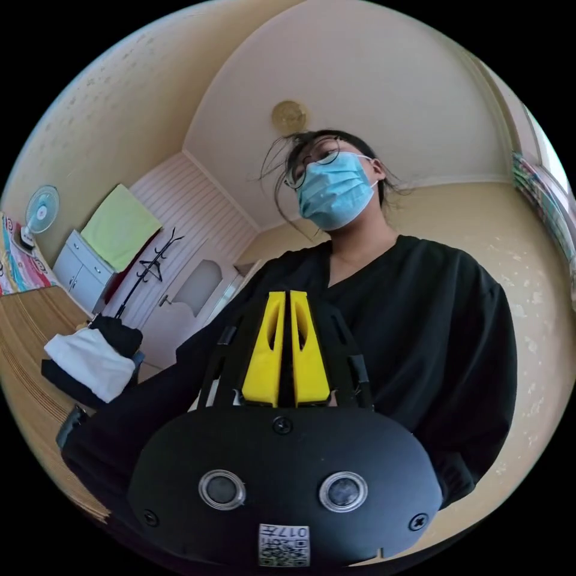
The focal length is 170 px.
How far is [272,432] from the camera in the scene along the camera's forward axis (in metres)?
0.044

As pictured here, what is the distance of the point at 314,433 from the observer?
4.3 cm

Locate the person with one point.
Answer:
(383, 336)
